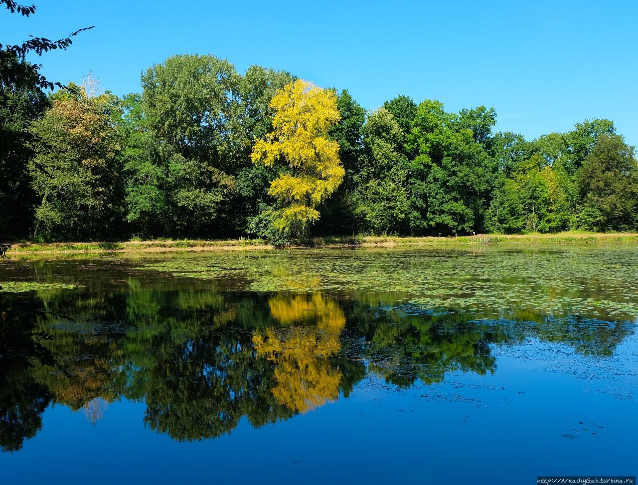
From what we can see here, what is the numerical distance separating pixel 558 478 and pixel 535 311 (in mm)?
8775

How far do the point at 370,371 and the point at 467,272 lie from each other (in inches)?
574

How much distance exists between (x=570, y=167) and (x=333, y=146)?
47.9 metres

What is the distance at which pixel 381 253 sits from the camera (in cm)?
3566

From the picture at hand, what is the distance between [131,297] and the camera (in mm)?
16953

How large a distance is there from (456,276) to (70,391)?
1627 centimetres

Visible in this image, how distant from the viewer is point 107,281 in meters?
21.0

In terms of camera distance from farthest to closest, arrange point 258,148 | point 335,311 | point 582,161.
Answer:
point 582,161, point 258,148, point 335,311

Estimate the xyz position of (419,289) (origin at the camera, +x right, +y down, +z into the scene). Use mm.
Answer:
(3658, 1698, 17922)

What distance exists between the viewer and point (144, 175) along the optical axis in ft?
130

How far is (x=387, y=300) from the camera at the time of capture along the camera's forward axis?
15852 millimetres

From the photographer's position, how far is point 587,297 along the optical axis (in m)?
15.5

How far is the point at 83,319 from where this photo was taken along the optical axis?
44.0 ft

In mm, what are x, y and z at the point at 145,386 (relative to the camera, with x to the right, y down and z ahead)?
(-2973, 2461, 8422)

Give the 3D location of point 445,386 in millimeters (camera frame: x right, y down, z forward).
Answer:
(2105, 2395, 8195)

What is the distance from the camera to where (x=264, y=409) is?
7.48 m

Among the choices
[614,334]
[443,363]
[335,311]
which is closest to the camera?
[443,363]

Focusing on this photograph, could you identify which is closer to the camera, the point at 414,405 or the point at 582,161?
the point at 414,405

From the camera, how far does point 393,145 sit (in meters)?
49.5

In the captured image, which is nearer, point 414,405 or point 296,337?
point 414,405

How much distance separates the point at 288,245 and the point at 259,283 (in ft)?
72.9

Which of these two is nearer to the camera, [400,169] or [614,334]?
[614,334]

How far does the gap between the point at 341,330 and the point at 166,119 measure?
3219 centimetres
